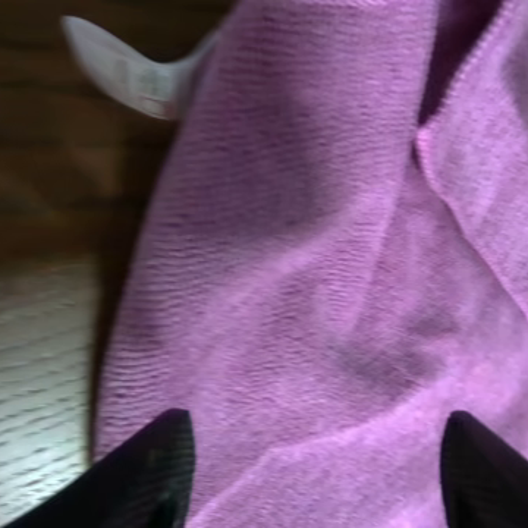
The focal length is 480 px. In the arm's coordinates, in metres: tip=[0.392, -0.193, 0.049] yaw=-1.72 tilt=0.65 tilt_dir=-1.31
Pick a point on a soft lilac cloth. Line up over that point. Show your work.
Soft lilac cloth: pixel (360, 299)
Spot straight below the gripper: (212, 354)
Gap right in the picture ~ 0.053 m
Gap up in the picture ~ 0.008 m
Picture right, in the arm's axes = (cos(yaw), sin(yaw)) = (cos(-1.72), sin(-1.72)) = (-0.149, -0.989)
Picture up, in the arm's axes = (-sin(yaw), cos(yaw)) = (0.989, -0.149)
Move = gap right * picture right + gap up * picture up = 0.053 * (-0.149, -0.989) + 0.008 * (0.989, -0.149) = (0.000, -0.054) m
Target = tip + move = (0.392, -0.193) + (0.000, -0.054) = (0.392, -0.247) m
Distance to move = sqrt(0.000**2 + (-0.054)**2) = 0.054 m
Already lined up (within 0.02 m)? 0.054 >= 0.02, so no
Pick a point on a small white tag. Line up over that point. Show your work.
Small white tag: pixel (151, 87)
Spot straight below the gripper: (212, 354)
Gap right in the picture ~ -0.010 m
Gap up in the picture ~ 0.071 m
Picture right, in the arm's axes = (cos(yaw), sin(yaw)) = (cos(-1.72), sin(-1.72)) = (-0.149, -0.989)
Picture up, in the arm's axes = (-sin(yaw), cos(yaw)) = (0.989, -0.149)
Move = gap right * picture right + gap up * picture up = -0.010 * (-0.149, -0.989) + 0.071 * (0.989, -0.149) = (0.072, -0.001) m
Target = tip + move = (0.392, -0.193) + (0.072, -0.001) = (0.464, -0.194) m
Distance to move = sqrt(0.072**2 + (-0.001)**2) = 0.072 m
Already lined up (within 0.02 m)? 0.072 >= 0.02, so no
